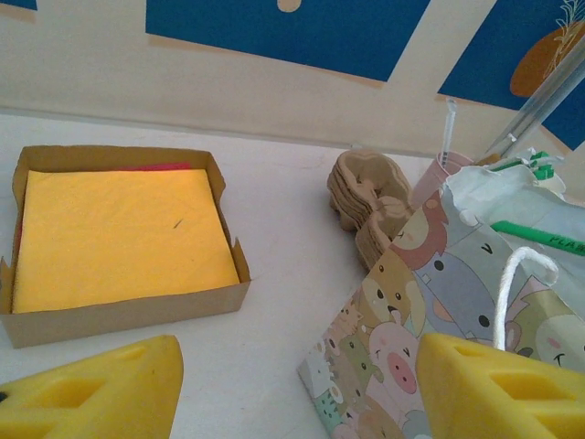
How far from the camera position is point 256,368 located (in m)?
0.361

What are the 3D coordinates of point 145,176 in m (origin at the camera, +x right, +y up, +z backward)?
(-0.185, 0.053, -0.450)

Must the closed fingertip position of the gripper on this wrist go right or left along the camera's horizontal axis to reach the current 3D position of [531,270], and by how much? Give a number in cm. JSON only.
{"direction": "right", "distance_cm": 10.6}

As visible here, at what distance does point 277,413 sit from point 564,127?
831 millimetres

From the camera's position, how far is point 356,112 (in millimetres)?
696

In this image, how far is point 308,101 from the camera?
2.136ft

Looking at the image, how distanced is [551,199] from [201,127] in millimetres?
536

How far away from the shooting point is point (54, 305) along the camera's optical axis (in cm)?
32.3

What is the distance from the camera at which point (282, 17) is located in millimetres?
529

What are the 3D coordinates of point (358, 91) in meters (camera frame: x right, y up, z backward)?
(0.121, 0.236, -0.662)

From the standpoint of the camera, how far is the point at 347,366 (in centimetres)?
29.0

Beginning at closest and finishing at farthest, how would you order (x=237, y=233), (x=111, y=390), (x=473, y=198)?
(x=111, y=390) < (x=473, y=198) < (x=237, y=233)

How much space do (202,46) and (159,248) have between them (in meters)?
0.317

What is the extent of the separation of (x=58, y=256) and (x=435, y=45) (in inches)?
25.90

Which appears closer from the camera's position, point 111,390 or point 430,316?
point 111,390

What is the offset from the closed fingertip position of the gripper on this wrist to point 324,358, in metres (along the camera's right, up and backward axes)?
(0.026, -0.091, -0.229)

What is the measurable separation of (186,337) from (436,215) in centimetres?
27.4

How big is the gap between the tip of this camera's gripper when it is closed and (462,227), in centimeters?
13.0

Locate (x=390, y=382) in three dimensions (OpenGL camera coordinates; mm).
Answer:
(67, -113, -246)

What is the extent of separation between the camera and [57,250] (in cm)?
35.6

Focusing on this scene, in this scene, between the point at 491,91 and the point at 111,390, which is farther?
the point at 491,91

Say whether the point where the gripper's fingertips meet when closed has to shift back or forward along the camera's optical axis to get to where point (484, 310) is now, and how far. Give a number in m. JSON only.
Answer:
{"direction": "forward", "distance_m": 0.087}

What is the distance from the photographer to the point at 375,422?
269 mm

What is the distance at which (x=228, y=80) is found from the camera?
578 mm

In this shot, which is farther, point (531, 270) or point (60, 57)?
point (60, 57)

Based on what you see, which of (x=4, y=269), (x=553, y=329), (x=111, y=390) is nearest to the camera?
(x=111, y=390)

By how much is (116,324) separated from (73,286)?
5.7 centimetres
